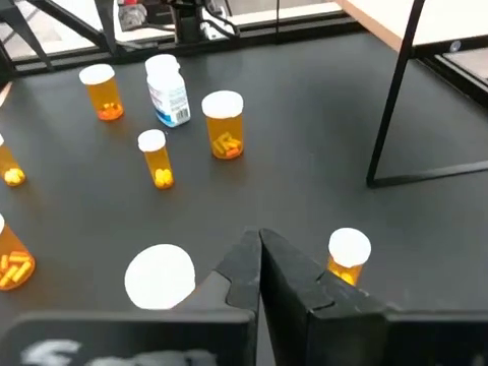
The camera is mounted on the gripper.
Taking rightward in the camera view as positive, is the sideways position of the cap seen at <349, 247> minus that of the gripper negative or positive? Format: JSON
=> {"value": "positive"}
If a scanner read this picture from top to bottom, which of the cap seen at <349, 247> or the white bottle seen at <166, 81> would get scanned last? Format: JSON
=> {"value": "the cap"}
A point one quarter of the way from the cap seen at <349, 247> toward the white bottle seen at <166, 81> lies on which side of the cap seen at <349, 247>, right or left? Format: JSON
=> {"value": "left"}
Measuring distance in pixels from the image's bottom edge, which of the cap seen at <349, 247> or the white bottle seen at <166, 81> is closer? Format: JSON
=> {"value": "the cap"}
